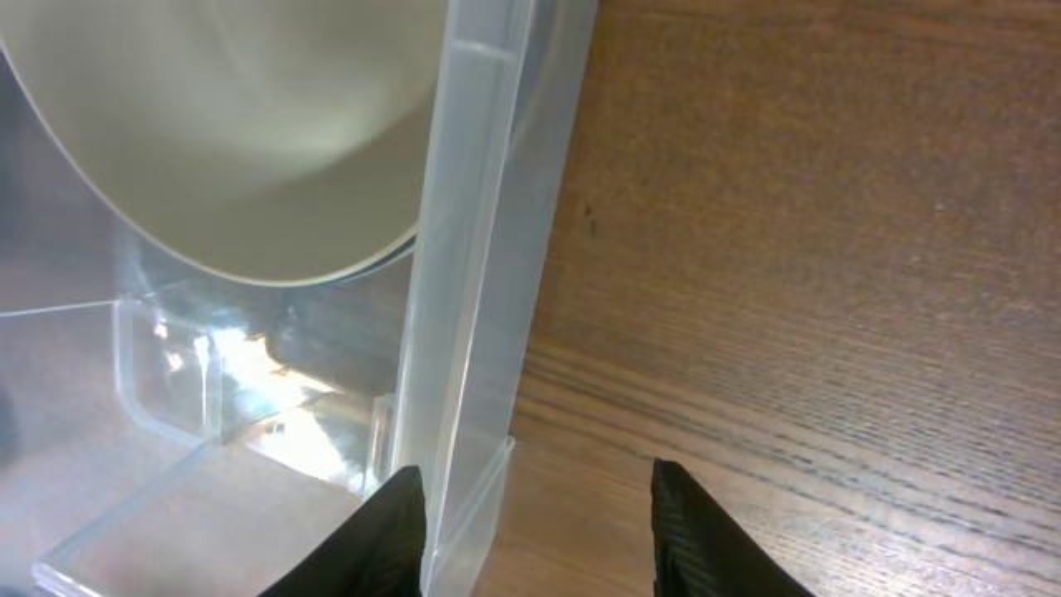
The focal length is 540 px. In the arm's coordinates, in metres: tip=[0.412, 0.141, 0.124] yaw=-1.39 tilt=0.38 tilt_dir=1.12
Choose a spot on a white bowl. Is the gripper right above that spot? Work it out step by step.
White bowl: at (234, 110)
Where the gripper would land: (626, 318)
Error right in the image ≈ -0.171 m
Error up in the image ≈ 0.085 m
Image right, in the arm's axes = (cos(yaw), sin(yaw)) = (cos(-1.39), sin(-1.39)) = (0.180, -0.984)
Image up, in the arm's axes = (-sin(yaw), cos(yaw)) = (0.984, 0.180)
Move = error right × image right + error up × image up = -0.171 × (0.180, -0.984) + 0.085 × (0.984, 0.180) = (0.053, 0.184) m
Target = tip + move = (0.412, 0.141) + (0.053, 0.184) = (0.465, 0.325) m
Length of the move = √(0.053² + 0.184²) = 0.191 m
Lined up (within 0.02 m)? 0.191 ≥ 0.02, so no
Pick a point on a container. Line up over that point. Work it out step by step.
Container: at (219, 403)
Where the gripper would land: (626, 318)
Error right in the image ≈ -0.225 m
Error up in the image ≈ -0.069 m
Image right, in the arm's axes = (cos(yaw), sin(yaw)) = (cos(-1.39), sin(-1.39)) = (0.180, -0.984)
Image up, in the arm's axes = (-sin(yaw), cos(yaw)) = (0.984, 0.180)
Move = error right × image right + error up × image up = -0.225 × (0.180, -0.984) + (-0.069) × (0.984, 0.180) = (-0.108, 0.209) m
Target = tip + move = (0.412, 0.141) + (-0.108, 0.209) = (0.304, 0.350) m
Length of the move = √((-0.108)² + 0.209²) = 0.235 m
Lined up before the move (within 0.02 m)? 0.235 ≥ 0.02, so no
